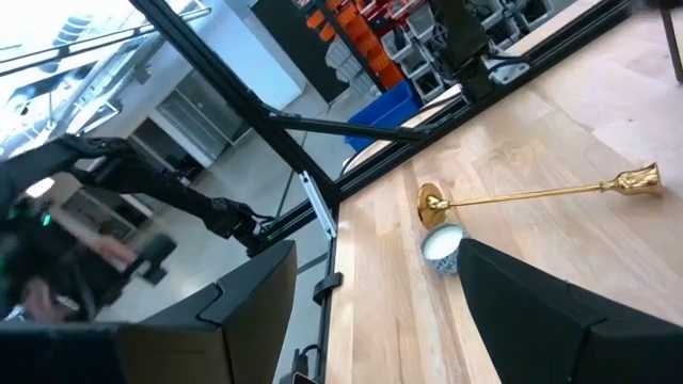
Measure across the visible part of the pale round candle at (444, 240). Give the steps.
Real size ≈ 6.1 cm
Edges: (435, 268), (450, 223)
Size in the image = √((450 - 435)² + (268 - 223)²) = 47 px
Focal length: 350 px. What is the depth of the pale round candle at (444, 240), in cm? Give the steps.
Depth = focal length · real size / size in the image = 350 · 6.1 / 47 = 45.4 cm
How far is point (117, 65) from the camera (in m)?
4.309
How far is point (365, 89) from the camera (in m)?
2.757
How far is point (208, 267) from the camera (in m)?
3.445
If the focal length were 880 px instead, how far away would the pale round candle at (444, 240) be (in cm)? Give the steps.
Depth = focal length · real size / size in the image = 880 · 6.1 / 47 = 114.2 cm
